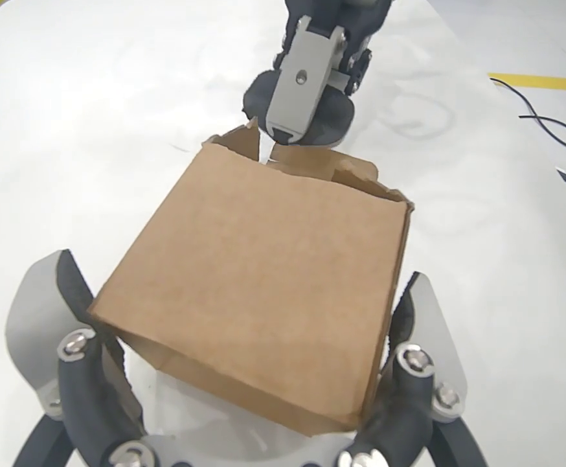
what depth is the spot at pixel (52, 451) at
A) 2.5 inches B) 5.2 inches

A

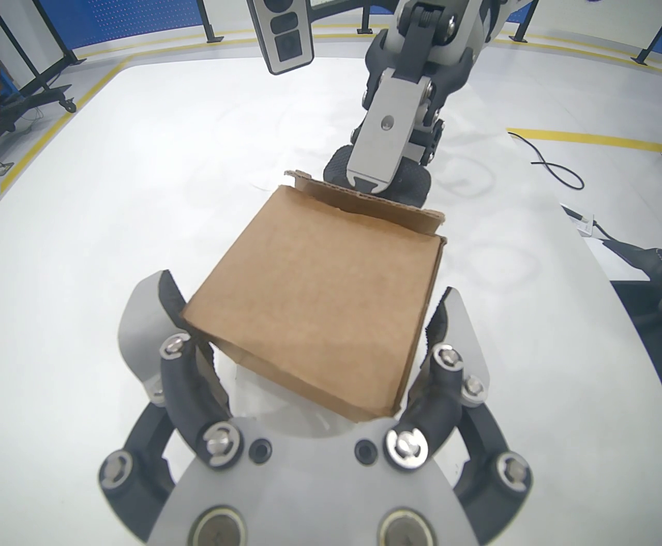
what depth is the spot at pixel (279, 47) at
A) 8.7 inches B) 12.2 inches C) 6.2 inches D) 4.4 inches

C

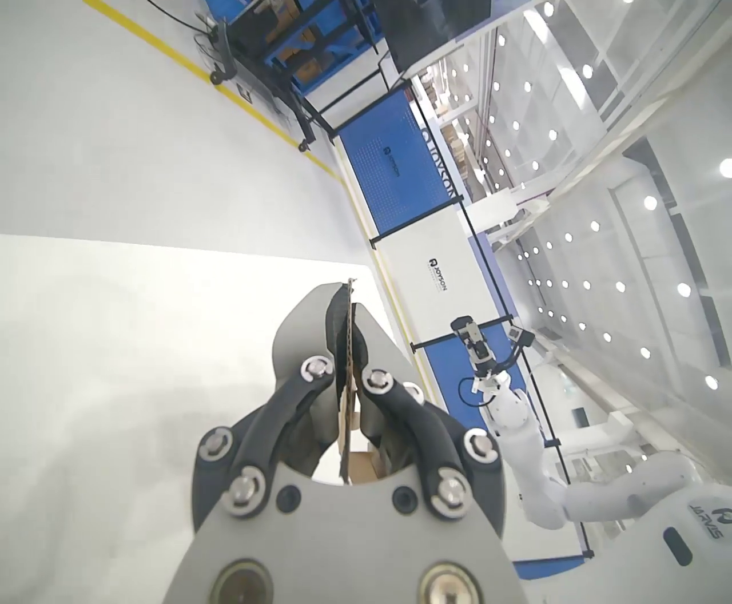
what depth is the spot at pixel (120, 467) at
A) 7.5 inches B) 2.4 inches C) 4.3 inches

A

